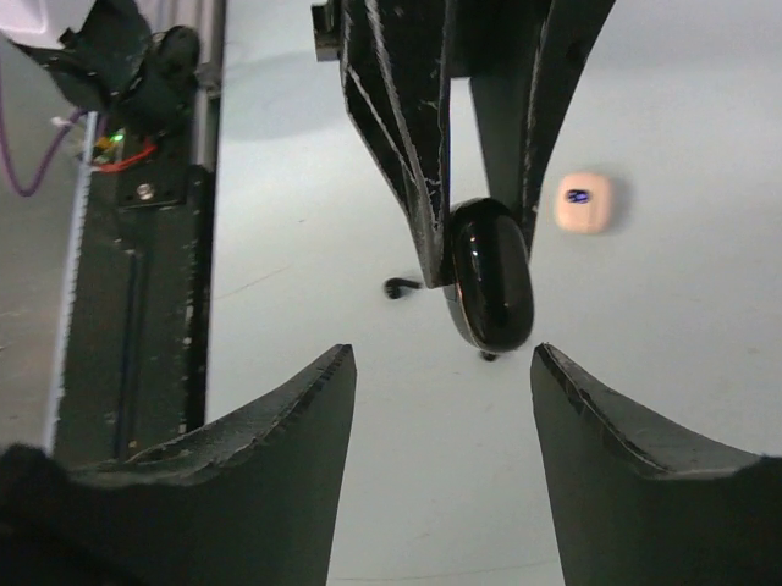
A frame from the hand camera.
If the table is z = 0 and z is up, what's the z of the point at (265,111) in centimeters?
Its height is 0.0 cm.

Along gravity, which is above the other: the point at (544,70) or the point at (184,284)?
It's the point at (544,70).

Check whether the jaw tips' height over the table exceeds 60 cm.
No

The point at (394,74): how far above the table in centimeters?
Its height is 31.7 cm.

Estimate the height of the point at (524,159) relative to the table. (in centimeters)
It's 28.5 cm up.

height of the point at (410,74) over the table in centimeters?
Its height is 31.6 cm.

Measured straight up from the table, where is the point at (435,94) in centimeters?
It's 30.9 cm up.

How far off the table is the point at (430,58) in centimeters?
It's 31.8 cm up.

